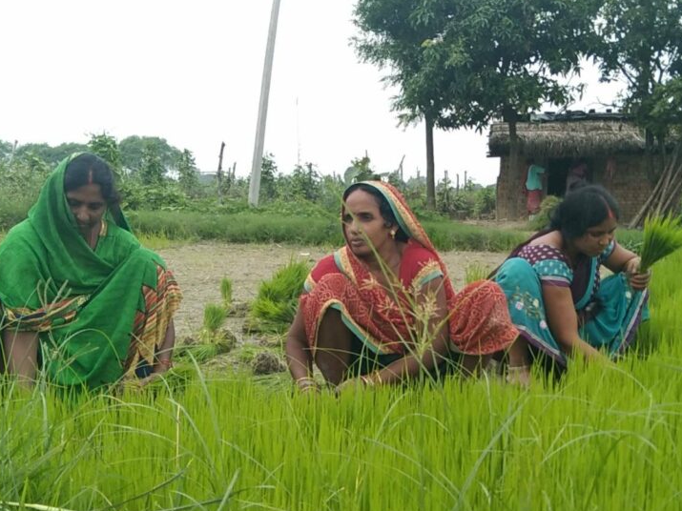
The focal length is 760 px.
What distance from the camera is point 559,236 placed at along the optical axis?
3157mm

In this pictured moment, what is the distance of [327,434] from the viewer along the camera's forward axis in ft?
5.94

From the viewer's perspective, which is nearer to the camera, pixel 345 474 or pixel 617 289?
pixel 345 474

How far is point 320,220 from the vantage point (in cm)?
1215

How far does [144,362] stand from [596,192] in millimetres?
1957

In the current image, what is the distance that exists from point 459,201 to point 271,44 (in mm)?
11039

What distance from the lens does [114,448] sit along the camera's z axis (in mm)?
1747

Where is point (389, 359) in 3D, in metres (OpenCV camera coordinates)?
(0.19, 0.41, 2.96)

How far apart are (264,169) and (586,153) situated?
916 cm

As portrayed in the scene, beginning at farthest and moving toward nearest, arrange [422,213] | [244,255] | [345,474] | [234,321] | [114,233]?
[422,213]
[244,255]
[234,321]
[114,233]
[345,474]

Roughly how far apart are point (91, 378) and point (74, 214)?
64 cm

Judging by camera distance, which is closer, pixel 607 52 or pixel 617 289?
pixel 617 289

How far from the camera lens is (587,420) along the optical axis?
1.72m

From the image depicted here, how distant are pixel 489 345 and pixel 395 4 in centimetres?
1552

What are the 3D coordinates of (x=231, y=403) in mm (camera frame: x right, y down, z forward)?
(-301, 407, 2094)

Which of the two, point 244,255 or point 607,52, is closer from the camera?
point 244,255

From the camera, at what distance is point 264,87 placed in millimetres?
15166

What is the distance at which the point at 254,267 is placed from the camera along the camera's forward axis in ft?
27.0

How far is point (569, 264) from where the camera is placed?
315cm

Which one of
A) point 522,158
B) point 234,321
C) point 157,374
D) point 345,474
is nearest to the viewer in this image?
point 345,474

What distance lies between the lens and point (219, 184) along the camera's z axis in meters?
21.3

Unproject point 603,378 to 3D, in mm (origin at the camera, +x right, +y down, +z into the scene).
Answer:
(807, 380, 2308)

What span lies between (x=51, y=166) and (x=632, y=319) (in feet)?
74.3
